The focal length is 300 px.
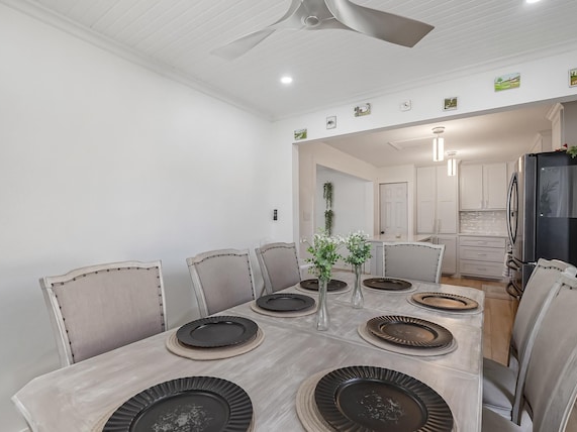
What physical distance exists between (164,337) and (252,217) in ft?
6.87

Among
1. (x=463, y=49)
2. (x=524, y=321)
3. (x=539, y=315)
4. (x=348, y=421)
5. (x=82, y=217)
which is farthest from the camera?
(x=463, y=49)

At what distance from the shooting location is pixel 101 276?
1327mm

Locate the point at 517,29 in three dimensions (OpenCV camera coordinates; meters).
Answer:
(1.45, -1.18, 1.98)

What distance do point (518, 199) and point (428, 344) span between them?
2.50 m

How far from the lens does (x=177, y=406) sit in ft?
2.51

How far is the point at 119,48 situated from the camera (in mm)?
2055

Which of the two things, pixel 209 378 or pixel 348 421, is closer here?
pixel 348 421

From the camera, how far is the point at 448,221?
21.1ft

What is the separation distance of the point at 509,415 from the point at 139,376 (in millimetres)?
1506

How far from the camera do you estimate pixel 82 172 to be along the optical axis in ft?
6.09

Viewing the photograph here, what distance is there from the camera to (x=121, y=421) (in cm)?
69

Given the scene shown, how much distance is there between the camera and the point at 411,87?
2.77m

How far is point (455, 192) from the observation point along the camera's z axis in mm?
6411

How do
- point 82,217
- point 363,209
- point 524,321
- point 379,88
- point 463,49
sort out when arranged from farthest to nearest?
point 363,209 → point 379,88 → point 463,49 → point 82,217 → point 524,321

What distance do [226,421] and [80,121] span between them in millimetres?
1963

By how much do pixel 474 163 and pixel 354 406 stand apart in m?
6.84

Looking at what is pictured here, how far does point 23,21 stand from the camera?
5.32 ft

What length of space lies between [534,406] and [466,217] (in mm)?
6430

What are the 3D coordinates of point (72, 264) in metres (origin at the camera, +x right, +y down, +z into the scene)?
(-1.33, 0.30, 1.80)

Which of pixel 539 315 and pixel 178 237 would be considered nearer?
pixel 539 315

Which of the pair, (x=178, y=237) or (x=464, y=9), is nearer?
(x=464, y=9)

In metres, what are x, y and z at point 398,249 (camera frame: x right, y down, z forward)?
(0.93, 0.29, 2.61)
